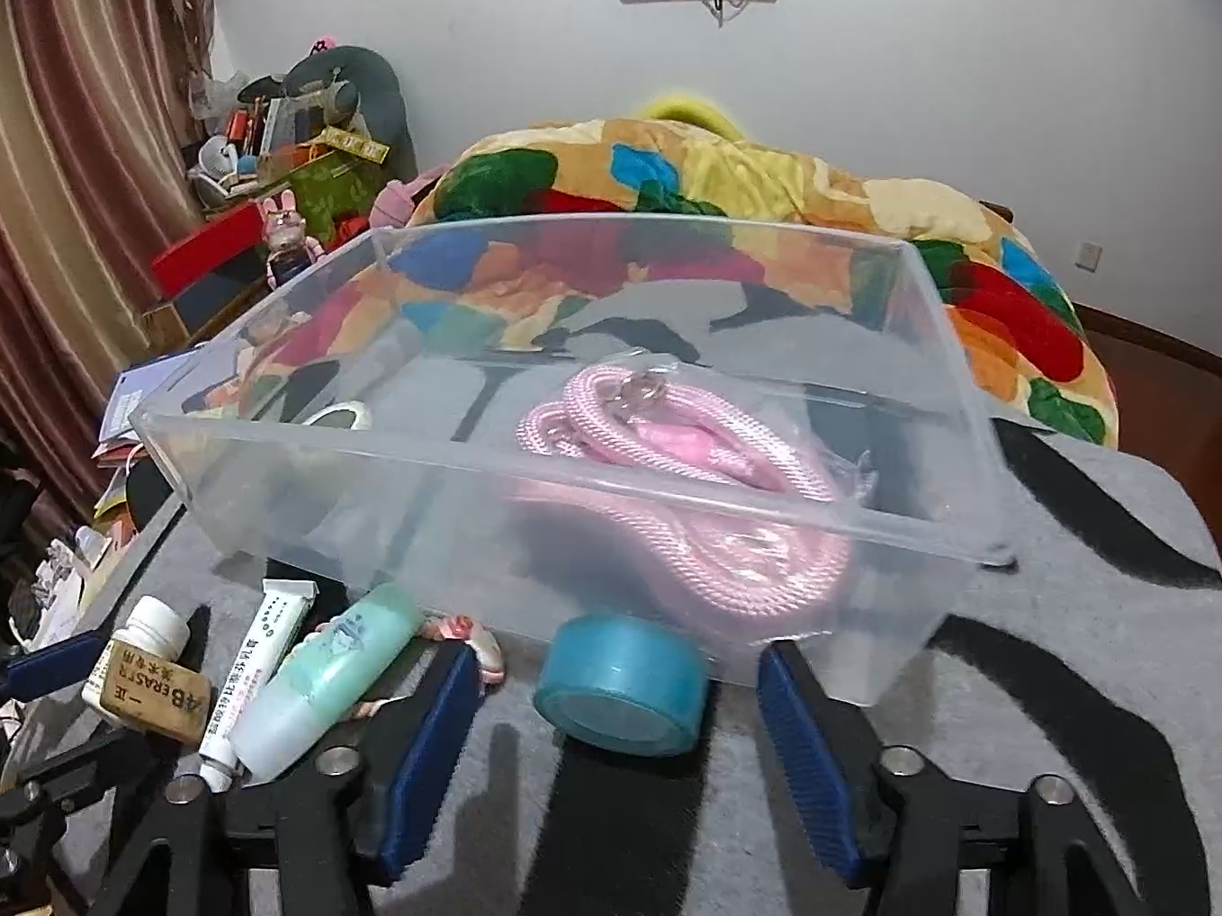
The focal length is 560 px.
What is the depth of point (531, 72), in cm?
122.2
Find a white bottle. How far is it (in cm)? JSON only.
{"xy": [153, 625], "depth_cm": 14.4}
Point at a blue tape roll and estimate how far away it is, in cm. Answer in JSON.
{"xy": [623, 682], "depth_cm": 11.0}
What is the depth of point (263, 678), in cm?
14.3
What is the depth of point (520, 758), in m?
0.132
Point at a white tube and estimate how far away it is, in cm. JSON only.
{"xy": [288, 601], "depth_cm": 16.4}
